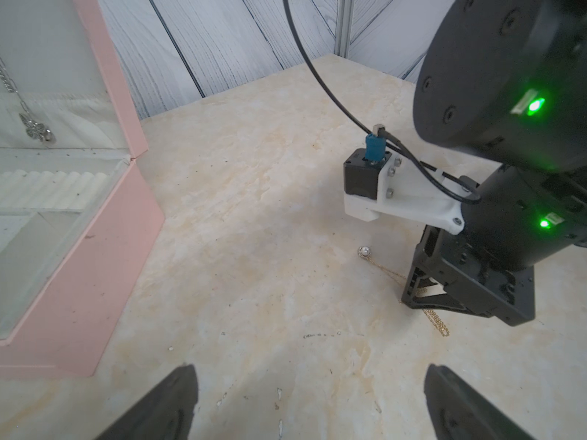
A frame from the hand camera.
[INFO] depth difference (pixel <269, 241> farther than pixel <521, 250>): 0.15 meters
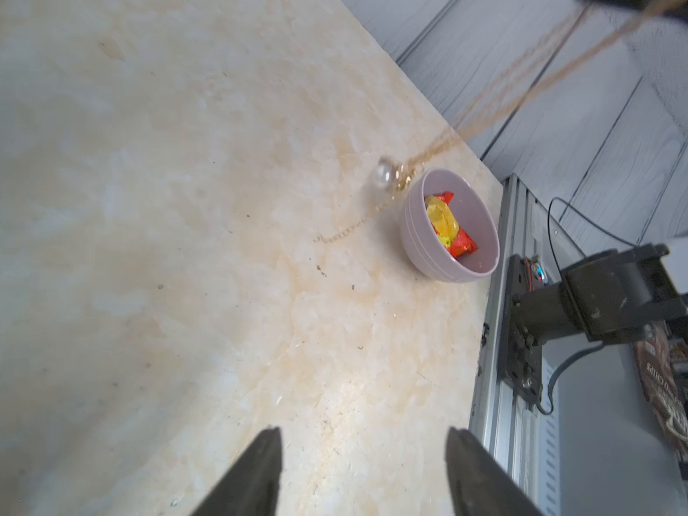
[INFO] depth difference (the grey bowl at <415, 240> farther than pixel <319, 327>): 0.04 meters
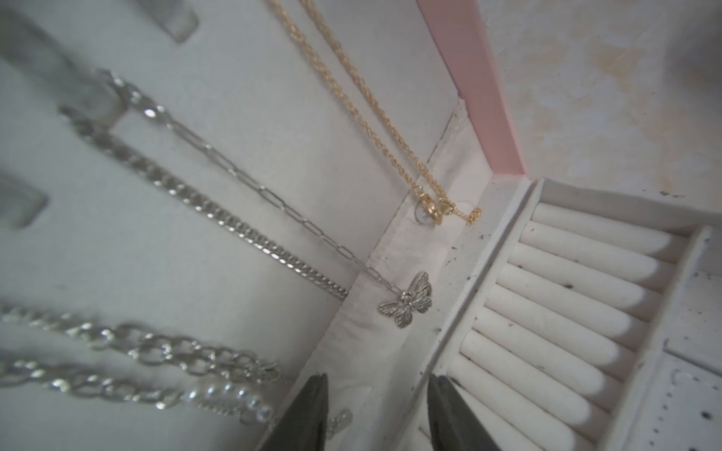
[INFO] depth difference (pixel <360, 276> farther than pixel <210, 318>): 0.03 meters
